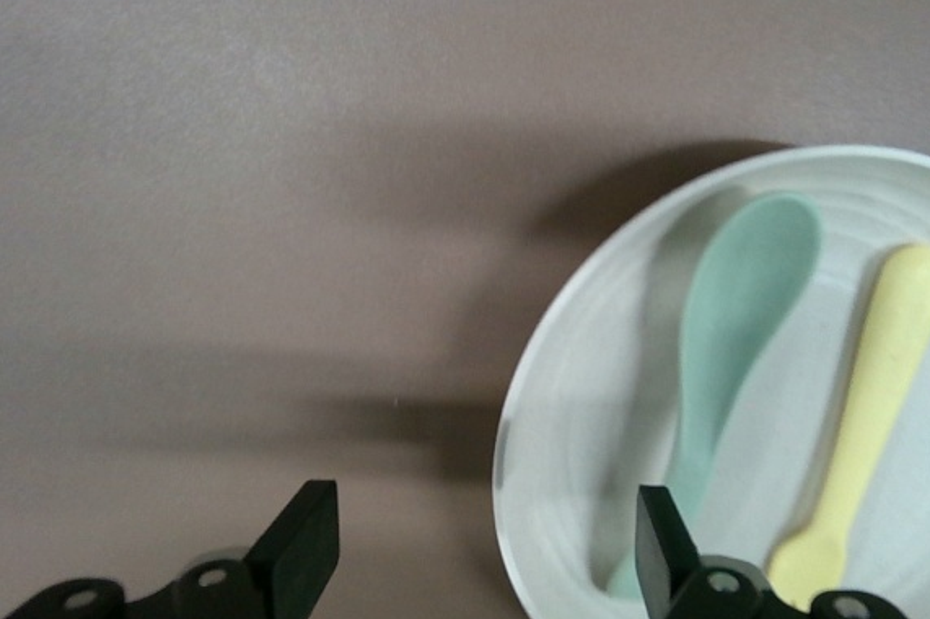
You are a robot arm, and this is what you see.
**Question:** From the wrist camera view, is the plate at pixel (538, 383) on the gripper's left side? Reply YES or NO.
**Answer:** NO

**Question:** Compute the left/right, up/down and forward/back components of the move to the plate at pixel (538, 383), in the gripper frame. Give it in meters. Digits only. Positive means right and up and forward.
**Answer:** (0.014, 0.031, 0.035)

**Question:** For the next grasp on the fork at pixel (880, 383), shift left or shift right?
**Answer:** right

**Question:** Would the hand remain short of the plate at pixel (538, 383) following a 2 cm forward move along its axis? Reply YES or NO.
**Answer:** YES

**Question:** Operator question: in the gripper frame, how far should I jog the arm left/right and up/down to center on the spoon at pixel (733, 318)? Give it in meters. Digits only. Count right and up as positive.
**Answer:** (0.073, 0.052)

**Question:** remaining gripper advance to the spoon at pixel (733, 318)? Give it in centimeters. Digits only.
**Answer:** 3.2

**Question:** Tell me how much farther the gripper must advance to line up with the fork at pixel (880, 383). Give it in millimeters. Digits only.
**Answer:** 49

